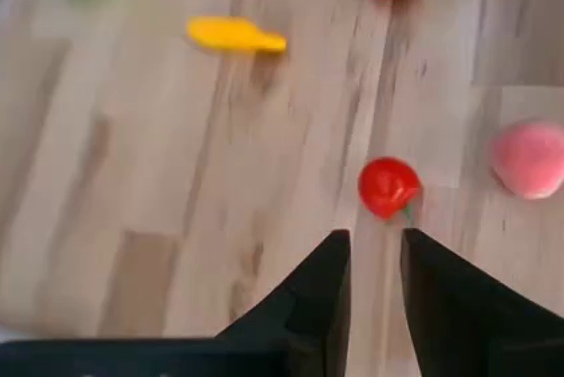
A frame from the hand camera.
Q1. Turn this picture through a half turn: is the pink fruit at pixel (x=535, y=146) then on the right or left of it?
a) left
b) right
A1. a) left

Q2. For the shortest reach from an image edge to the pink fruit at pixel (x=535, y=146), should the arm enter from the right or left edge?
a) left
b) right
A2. b) right

